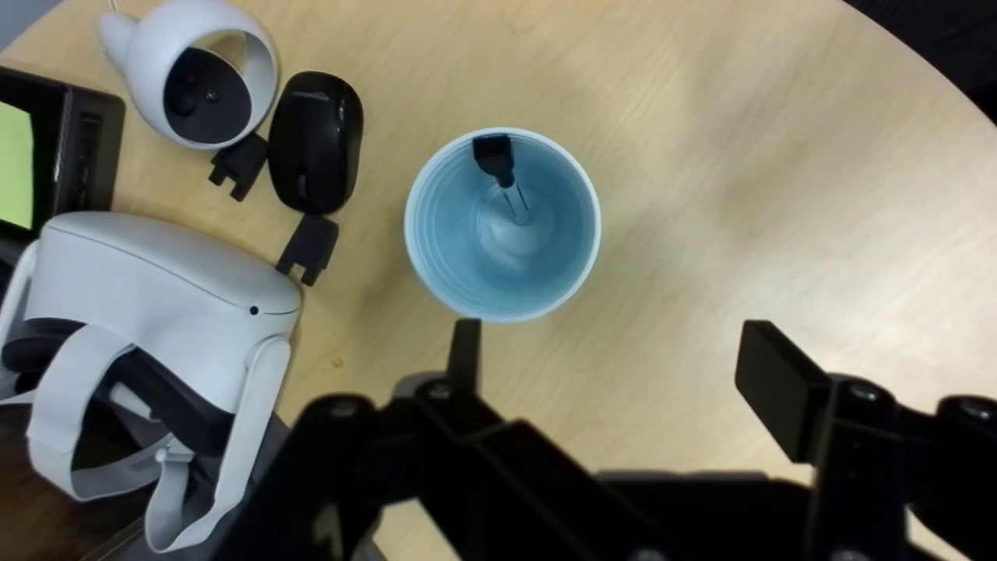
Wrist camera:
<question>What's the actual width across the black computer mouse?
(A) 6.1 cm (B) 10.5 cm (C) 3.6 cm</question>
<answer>(A) 6.1 cm</answer>
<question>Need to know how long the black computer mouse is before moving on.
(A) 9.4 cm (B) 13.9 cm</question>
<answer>(A) 9.4 cm</answer>
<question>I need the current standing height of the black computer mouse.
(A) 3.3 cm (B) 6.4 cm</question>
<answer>(A) 3.3 cm</answer>
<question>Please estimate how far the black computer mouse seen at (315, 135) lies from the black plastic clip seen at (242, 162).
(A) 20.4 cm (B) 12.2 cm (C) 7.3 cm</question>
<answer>(C) 7.3 cm</answer>
